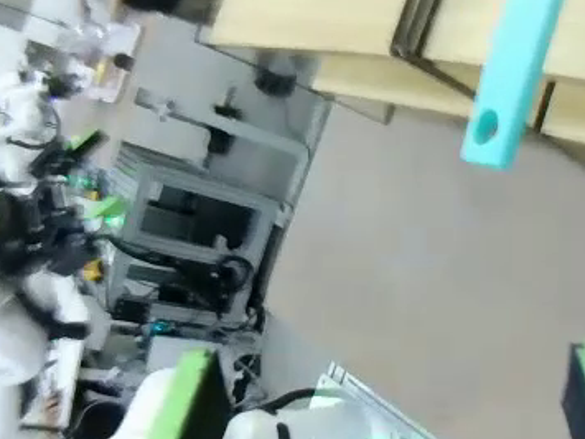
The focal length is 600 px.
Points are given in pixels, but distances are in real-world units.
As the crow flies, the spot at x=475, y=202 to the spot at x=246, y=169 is 2.3 meters.
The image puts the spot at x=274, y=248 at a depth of 2.7 meters.
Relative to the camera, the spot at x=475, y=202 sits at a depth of 0.8 meters.
